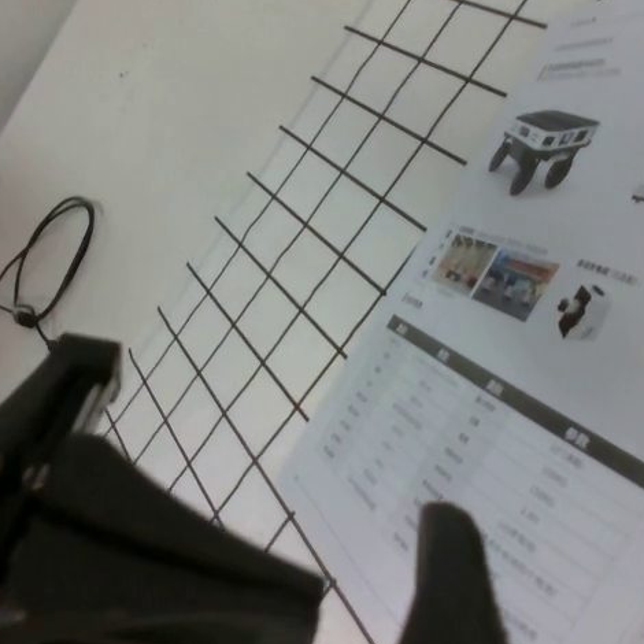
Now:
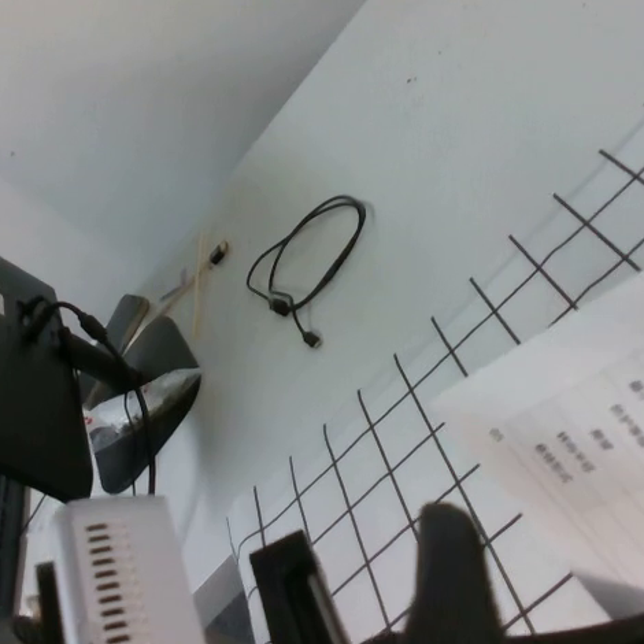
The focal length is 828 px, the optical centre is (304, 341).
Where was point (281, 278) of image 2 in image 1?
[25, 290]
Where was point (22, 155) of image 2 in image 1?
out of view
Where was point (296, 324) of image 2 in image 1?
[40, 334]
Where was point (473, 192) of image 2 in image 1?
[183, 178]
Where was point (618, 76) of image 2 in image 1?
[290, 52]
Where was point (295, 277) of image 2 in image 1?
[37, 286]
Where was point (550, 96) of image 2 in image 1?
[238, 77]
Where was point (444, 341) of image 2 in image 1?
[169, 328]
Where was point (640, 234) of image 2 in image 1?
[315, 201]
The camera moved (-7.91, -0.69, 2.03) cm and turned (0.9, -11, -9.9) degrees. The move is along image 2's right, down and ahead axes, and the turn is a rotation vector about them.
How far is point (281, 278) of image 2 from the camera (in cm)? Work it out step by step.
Same point in image 1: (25, 290)
Lens distortion: small
With the camera's turn undone = (25, 290) rotated by (-0.9, 11, 9.9) degrees = (204, 273)
Parallax in x = 204 − 281 = -77 px
Pixels from centre = 204 − 304 = -100 px
Depth = (focal length × move right − pixels from centre × move ahead) / parallax = (828 × (-7.91) − (-100) × 2.03) / (-77) = (-6549.48 − (-203)) / (-77) = -6346.48 / (-77) = 82.4 cm
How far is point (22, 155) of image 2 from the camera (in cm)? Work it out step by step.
Same point in image 1: out of view, so can't triangulate
Depth by eye ≈ 108.0 cm
